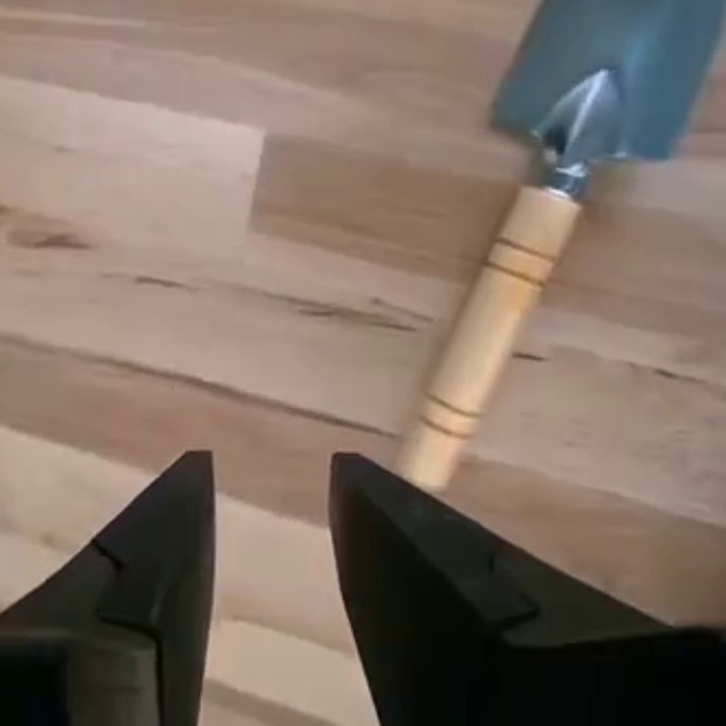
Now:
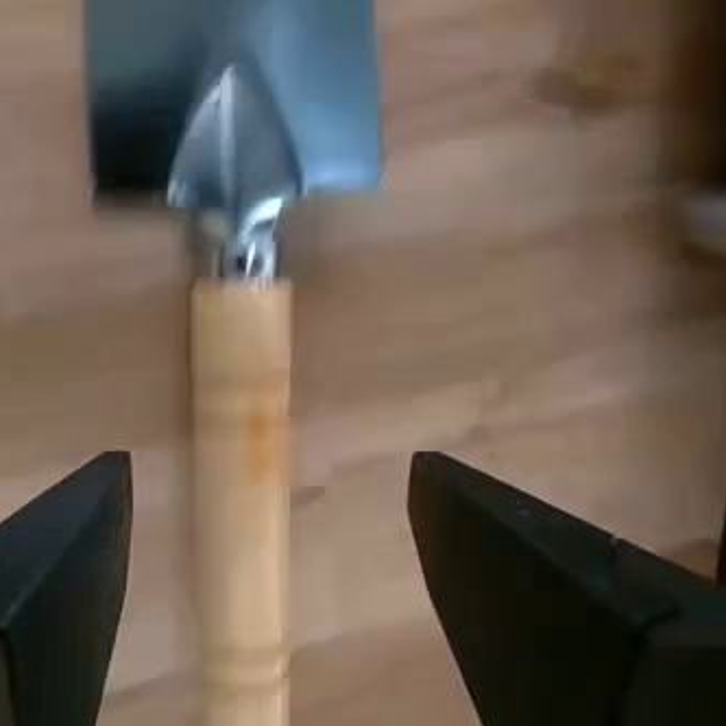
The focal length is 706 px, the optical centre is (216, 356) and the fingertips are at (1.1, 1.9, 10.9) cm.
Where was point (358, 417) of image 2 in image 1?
[587, 320]
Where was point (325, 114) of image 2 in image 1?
[644, 114]
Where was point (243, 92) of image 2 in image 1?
[607, 86]
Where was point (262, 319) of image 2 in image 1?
[555, 220]
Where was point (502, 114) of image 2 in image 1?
out of view
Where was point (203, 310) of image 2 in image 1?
[522, 201]
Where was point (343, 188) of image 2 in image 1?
[644, 163]
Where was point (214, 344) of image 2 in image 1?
[519, 223]
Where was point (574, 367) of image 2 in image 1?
out of view
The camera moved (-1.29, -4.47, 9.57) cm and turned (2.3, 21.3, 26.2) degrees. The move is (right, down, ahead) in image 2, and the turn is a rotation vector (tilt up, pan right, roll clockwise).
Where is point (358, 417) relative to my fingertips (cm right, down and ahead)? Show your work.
In image 1: (587, 320)
Lens distortion: small
Corrected for the turn = (587, 320) rotated by (-2.3, -21.3, -26.2) degrees = (262, 263)
Shift in y = 263 − 417 = -154 px
Pixels from centre = 263 − 356 = -93 px
Depth = (focal length × move down − pixels from centre × move ahead) ÷ shift = (706 × (-4.47) − (-93) × 9.57) ÷ (-154) = (-3155.82 − (-890.01)) ÷ (-154) = -2265.81 ÷ (-154) = 14.7 cm
Right of the camera = (x − centre x) × depth ÷ focal length = (358 − 216) × 14.7 ÷ 706 = 3.0 cm
Down from the camera = (y − centre y) × depth ÷ focal length = (417 − 356) × 14.7 ÷ 706 = 1.3 cm
Offset = (right, down, depth) − fingertips = (3.0, 1.3, 14.7) − (1.1, 1.9, 10.9) = (1.9, -0.6, 3.8) cm
Is that point where the fingertips would close? no
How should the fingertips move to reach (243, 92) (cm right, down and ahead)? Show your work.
In image 1: (607, 86)
Lens distortion: small
Corrected for the turn = (607, 86) rotated by (-2.3, -21.3, -26.2) degrees = (185, 66)
Shift in x = 185 − 243 = -58 px
Pixels from centre = 185 − 216 = -31 px
Depth = (focal length × move right − pixels from centre × move ahead) ÷ shift = (706 × (-1.29) − (-31) × 9.57) ÷ (-58) = (-910.74 − (-296.67)) ÷ (-58) = -614.07 ÷ (-58) = 10.6 cm
Right of the camera = (x − centre x) × depth ÷ focal length = (243 − 216) × 10.6 ÷ 706 = 0.4 cm
Down from the camera = (y − centre y) × depth ÷ focal length = (92 − 356) × 10.6 ÷ 706 = -4.0 cm
Offset = (right, down, depth) − fingertips = (0.4, -4.0, 10.6) − (1.1, 1.9, 10.9) = (-0.7, -5.9, -0.3) cm
Is that point where the fingertips would close? no
